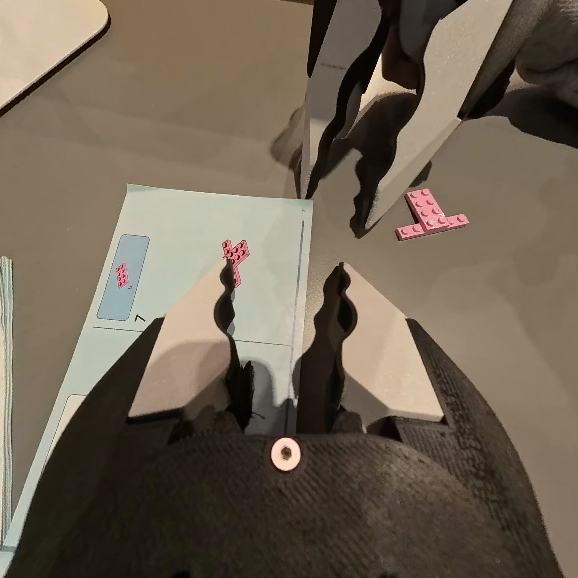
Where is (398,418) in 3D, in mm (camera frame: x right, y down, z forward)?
(28, 33, 61)

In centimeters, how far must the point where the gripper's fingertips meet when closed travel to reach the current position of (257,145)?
9.7

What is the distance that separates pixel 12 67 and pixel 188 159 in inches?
6.39

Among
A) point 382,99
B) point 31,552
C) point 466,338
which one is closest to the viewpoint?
point 31,552

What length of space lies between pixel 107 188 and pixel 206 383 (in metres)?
0.169

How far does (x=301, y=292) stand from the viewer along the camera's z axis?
0.489ft

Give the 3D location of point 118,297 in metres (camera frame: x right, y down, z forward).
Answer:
(-0.102, 0.005, 0.145)

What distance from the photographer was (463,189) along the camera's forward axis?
173mm

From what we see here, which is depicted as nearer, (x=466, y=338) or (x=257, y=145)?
(x=466, y=338)

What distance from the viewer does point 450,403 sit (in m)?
0.064

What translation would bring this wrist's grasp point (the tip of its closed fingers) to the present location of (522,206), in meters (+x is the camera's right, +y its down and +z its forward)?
(0.164, -0.043, 0.018)

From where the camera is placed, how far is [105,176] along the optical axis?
16.8 cm

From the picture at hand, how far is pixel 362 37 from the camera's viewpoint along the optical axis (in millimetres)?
117

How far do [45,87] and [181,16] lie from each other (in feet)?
0.426

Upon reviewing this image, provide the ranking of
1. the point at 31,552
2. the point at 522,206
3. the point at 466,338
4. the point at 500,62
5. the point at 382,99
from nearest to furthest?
the point at 31,552 < the point at 500,62 < the point at 466,338 < the point at 522,206 < the point at 382,99

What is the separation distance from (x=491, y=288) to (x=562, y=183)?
107mm

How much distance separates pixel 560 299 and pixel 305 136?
0.619 feet

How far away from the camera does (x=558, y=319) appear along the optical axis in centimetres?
14.9

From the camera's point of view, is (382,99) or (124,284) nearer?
(124,284)

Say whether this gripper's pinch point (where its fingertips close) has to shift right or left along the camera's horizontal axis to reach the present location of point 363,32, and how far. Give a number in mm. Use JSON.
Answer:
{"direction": "right", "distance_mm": 36}

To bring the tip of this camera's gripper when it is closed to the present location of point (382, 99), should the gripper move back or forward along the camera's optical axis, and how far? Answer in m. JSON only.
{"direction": "forward", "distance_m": 0.042}

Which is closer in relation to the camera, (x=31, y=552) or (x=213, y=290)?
(x=31, y=552)

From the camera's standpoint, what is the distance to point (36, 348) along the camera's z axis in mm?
136

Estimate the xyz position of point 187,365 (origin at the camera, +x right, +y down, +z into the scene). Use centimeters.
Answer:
(-3.1, 2.3, 7.3)

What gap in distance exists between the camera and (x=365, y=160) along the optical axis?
178 millimetres

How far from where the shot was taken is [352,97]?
0.153 meters

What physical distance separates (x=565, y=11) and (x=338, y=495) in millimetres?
262
